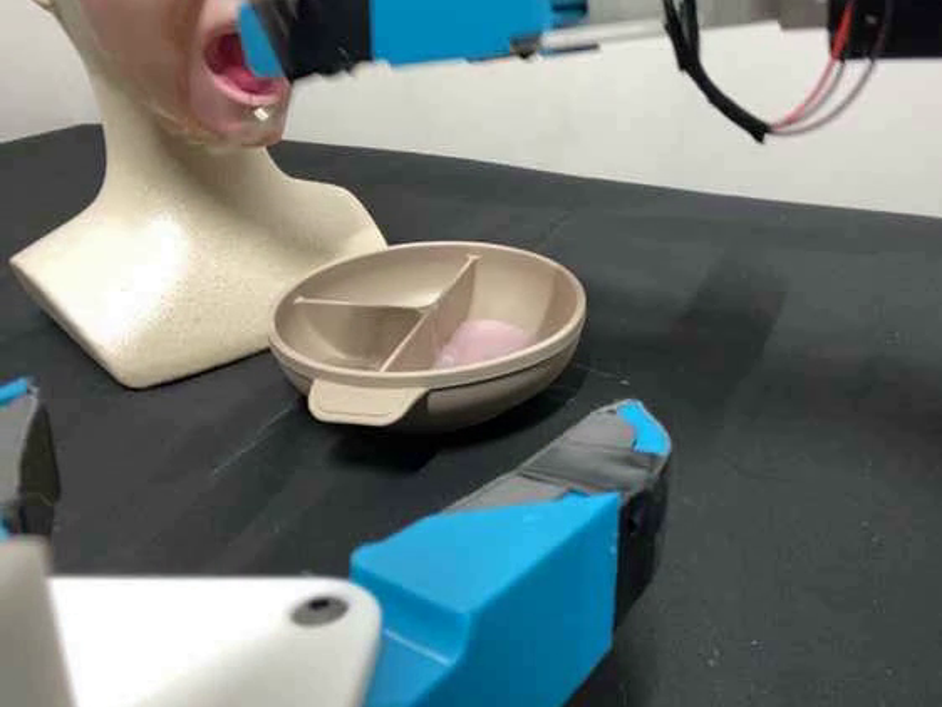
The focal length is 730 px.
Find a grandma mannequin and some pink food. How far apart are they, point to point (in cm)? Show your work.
Grandma mannequin: at (165, 277), depth: about 42.5 cm
Pink food: at (481, 340), depth: about 44.5 cm
Difference across the image: about 18.4 cm
Depth difference = 44.5 - 42.5 = 2.0 cm
Straight-line distance = sqrt(difference across the image^2 + depth difference^2) = sqrt(18.4^2 + 2.0^2) = 18.5 cm
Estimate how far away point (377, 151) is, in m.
0.807
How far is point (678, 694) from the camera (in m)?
0.246
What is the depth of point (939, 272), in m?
0.501
